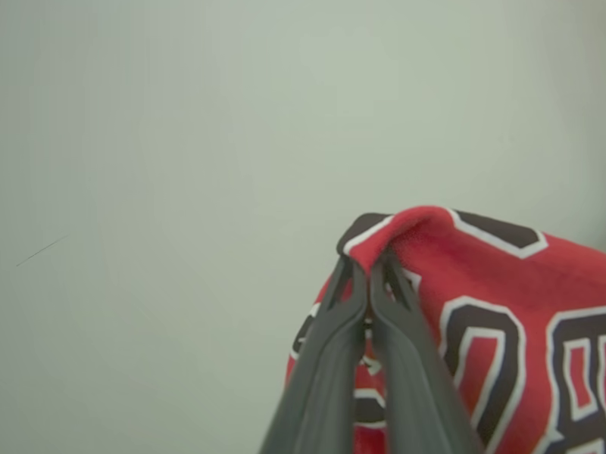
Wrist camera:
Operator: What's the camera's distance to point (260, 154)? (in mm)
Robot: 767 millimetres
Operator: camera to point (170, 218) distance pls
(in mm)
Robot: 730 millimetres
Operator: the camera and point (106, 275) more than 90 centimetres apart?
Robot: No
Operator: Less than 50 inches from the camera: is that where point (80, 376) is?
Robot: Yes
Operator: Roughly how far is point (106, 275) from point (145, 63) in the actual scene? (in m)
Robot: 0.395 metres
